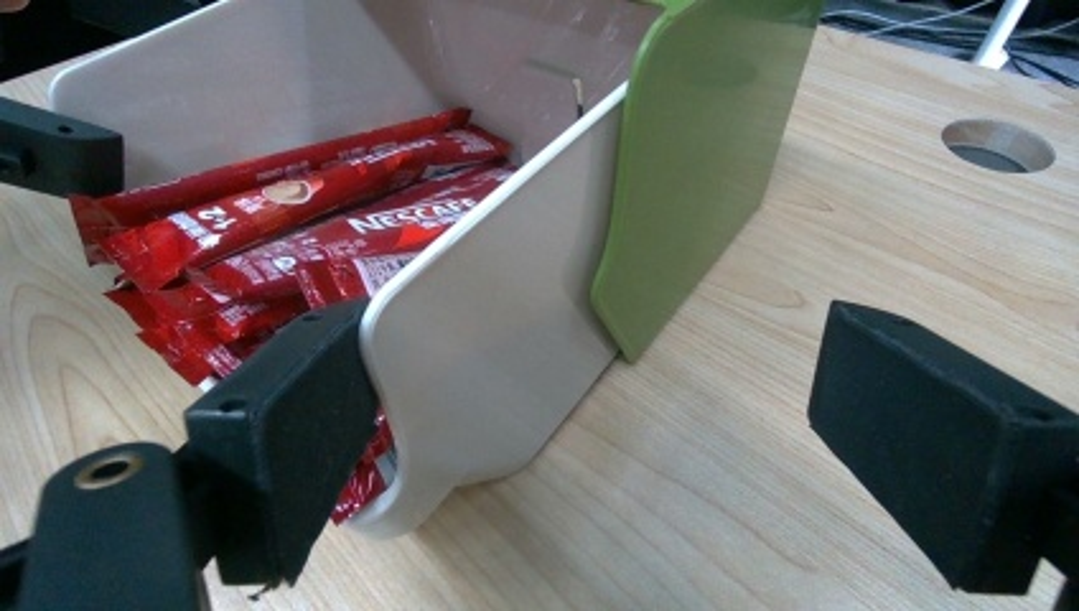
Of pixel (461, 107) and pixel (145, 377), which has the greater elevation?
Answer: Pixel (461, 107)
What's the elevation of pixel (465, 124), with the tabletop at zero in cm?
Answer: ~5.2 cm
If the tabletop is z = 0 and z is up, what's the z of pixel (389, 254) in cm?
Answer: ~6.5 cm
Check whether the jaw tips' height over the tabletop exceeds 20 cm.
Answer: Nope
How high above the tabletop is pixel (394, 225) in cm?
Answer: ~6.3 cm
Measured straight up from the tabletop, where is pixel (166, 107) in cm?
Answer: ~9.6 cm
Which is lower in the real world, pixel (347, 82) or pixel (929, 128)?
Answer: Pixel (929, 128)
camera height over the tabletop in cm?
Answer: ~17.6 cm
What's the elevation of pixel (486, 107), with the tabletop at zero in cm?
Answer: ~5.9 cm
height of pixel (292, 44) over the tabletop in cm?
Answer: ~9.7 cm
